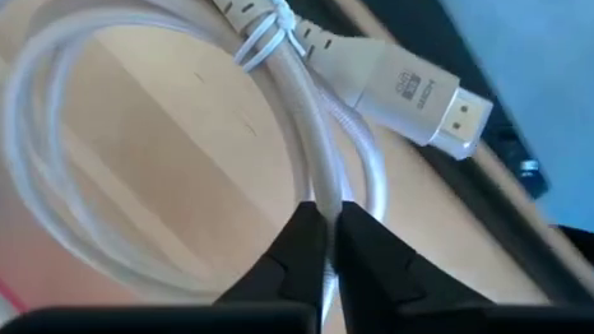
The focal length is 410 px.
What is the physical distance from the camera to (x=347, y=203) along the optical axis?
0.342 feet

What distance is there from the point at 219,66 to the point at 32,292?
0.589ft

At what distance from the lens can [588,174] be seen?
122.5 centimetres

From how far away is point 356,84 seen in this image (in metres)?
0.103

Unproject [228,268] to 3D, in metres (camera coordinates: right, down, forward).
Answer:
(-0.044, 0.064, 0.267)

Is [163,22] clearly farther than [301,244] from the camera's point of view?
Yes

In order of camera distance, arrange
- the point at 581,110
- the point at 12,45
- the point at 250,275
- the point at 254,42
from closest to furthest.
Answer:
the point at 250,275
the point at 254,42
the point at 12,45
the point at 581,110

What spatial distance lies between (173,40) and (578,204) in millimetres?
1344

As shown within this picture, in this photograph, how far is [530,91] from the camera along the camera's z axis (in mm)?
1185

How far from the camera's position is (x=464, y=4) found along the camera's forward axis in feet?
3.758

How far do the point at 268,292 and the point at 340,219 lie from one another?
1.42 inches

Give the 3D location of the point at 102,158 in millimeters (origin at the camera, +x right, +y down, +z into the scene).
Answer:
(-120, -5, 252)

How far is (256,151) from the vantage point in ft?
0.863

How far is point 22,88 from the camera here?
5.44 inches

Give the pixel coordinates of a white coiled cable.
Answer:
(115,114)

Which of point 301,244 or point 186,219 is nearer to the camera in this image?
point 301,244

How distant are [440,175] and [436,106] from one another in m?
0.188

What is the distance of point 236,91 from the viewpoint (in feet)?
0.849
